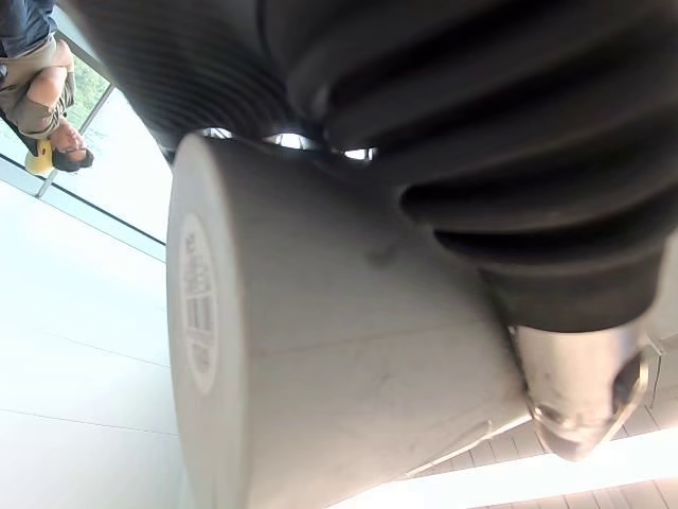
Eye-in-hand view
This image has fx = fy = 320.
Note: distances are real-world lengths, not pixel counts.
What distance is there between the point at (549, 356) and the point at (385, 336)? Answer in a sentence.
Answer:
The direct distance between the point at (549, 356) and the point at (385, 336) works out to 1.6 inches.
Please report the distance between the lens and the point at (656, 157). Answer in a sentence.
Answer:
Looking through the camera, the point at (656, 157) is about 1.8 inches away.
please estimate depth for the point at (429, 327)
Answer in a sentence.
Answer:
The point at (429, 327) appears at a camera distance of 2.6 inches.
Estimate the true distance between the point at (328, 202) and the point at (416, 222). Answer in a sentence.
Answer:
The actual distance between the point at (328, 202) and the point at (416, 222) is close to 0.8 inches.
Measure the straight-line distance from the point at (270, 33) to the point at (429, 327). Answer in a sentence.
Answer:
The vector from the point at (270, 33) to the point at (429, 327) has a length of 2.4 inches.
